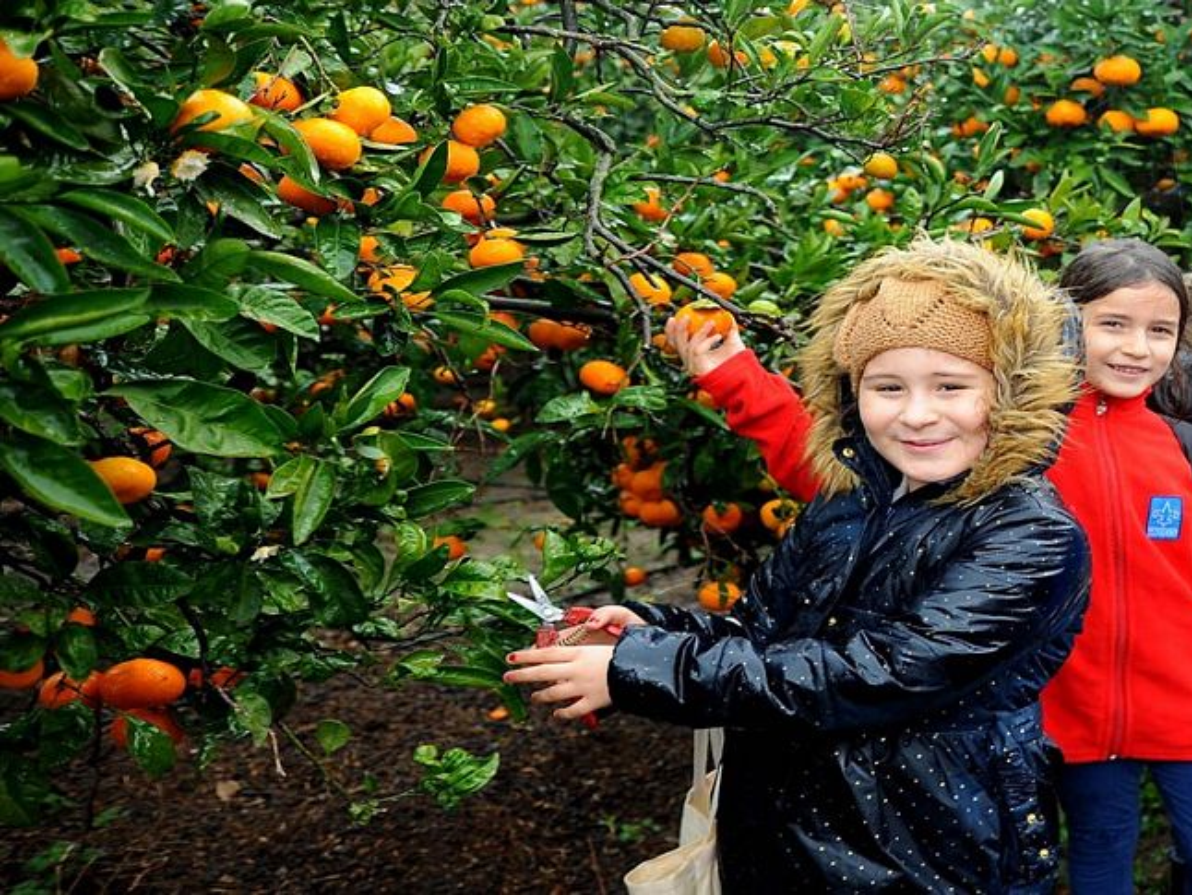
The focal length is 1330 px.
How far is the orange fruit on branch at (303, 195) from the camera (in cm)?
154.7
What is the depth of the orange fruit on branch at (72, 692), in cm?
175.8
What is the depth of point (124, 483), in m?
1.561
